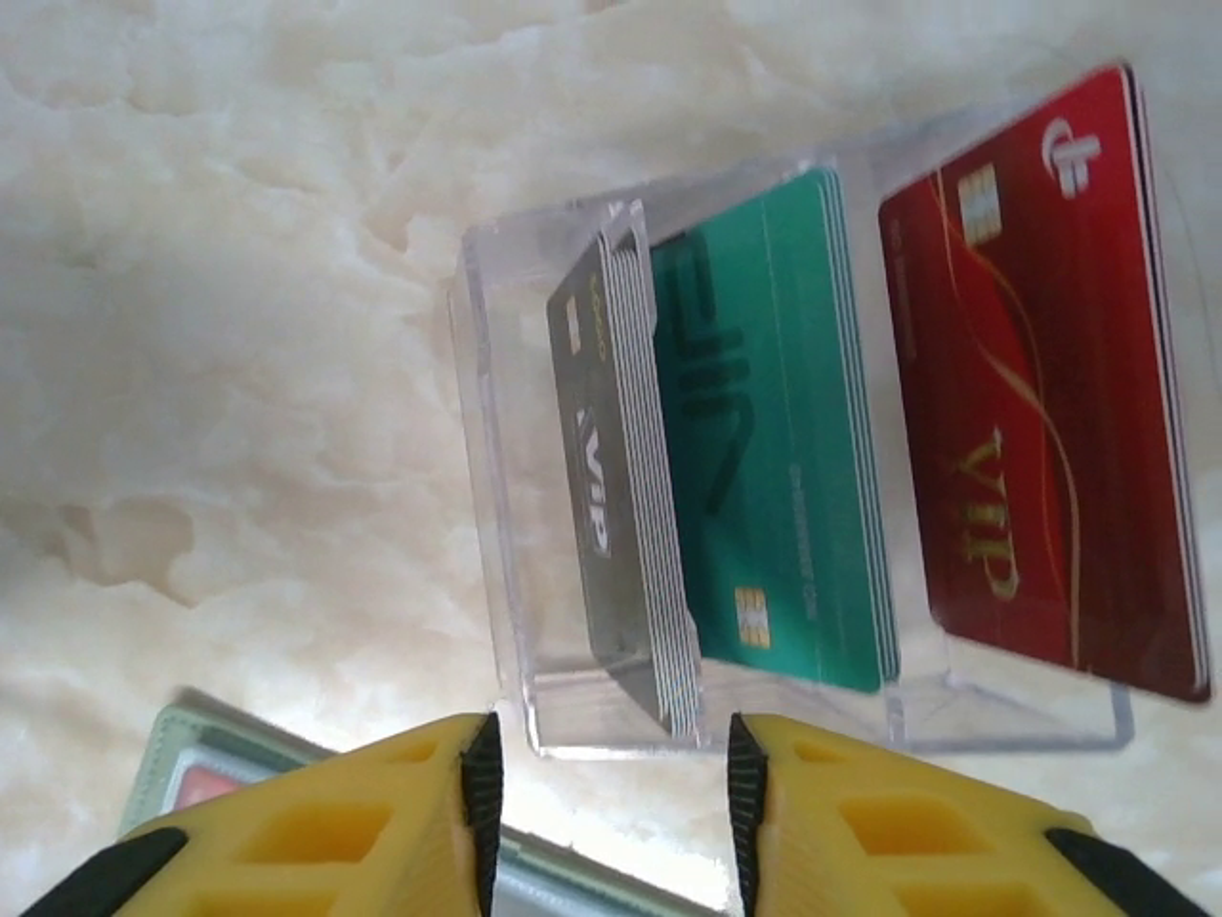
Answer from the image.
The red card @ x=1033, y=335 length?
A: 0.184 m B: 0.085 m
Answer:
B
